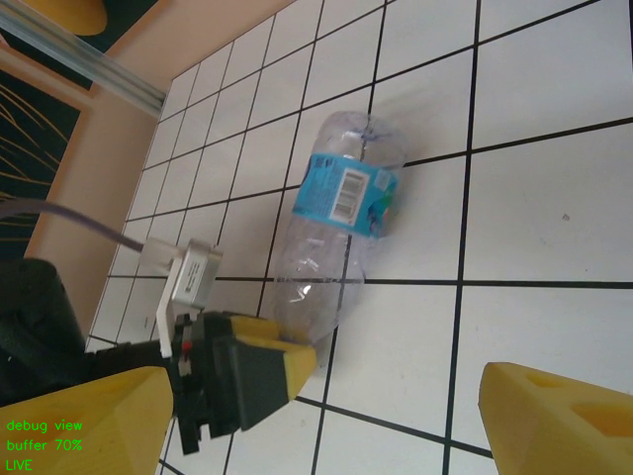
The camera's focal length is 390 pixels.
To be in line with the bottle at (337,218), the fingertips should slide 0.4 in to the right.
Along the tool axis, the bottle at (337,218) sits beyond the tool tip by 7.1 in.
